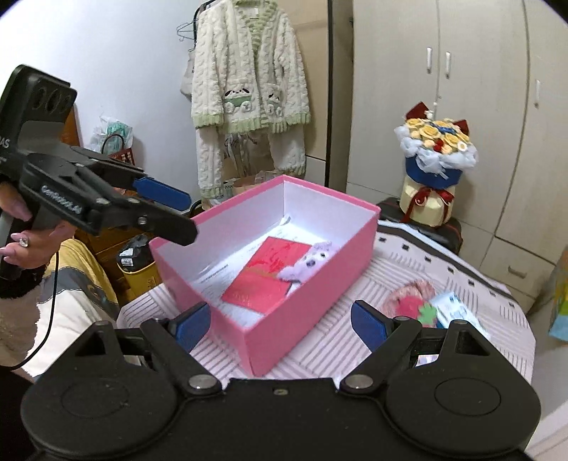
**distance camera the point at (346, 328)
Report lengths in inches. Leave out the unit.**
13.8

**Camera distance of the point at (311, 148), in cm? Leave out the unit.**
134.7

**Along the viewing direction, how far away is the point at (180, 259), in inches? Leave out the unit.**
15.2

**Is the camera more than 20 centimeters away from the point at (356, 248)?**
Yep.

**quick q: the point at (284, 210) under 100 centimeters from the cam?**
Yep.

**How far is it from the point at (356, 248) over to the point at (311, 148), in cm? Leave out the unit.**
111.9

